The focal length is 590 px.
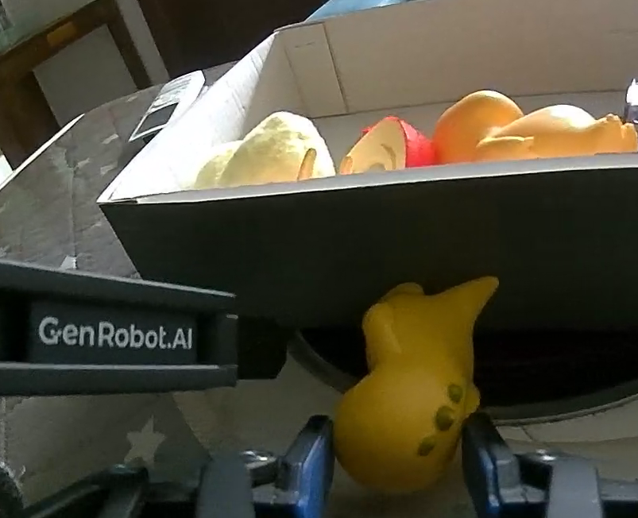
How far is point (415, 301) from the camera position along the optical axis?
0.183 metres

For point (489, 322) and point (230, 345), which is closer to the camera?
point (230, 345)

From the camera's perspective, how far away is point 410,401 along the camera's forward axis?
0.131 metres

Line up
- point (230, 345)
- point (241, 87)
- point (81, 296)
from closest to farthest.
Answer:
1. point (81, 296)
2. point (230, 345)
3. point (241, 87)

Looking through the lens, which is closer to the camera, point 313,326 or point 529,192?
point 529,192

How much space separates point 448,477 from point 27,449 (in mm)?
191

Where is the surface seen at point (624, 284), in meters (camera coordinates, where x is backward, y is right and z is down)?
(-0.166, 0.094, 0.007)

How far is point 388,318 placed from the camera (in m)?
0.173

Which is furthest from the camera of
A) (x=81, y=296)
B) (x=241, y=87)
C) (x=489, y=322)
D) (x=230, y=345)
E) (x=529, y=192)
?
(x=241, y=87)

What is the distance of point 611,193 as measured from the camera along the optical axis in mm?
147

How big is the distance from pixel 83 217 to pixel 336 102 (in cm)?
21.4

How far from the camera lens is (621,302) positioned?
0.172 meters

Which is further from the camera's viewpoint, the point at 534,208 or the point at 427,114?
the point at 427,114

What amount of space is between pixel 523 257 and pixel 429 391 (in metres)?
0.063

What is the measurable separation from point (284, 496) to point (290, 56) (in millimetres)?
322

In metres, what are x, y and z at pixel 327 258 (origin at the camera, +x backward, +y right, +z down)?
(-0.203, 0.003, 0.000)

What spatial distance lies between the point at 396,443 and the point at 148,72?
8.660 ft

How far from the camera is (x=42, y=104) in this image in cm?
271.9

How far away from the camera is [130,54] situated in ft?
7.954

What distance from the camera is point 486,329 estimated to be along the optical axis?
19.9 cm

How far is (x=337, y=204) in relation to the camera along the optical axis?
0.183 meters

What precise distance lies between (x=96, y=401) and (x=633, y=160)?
9.16 inches

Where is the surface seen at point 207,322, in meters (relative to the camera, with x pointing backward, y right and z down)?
(-0.115, -0.022, 0.012)
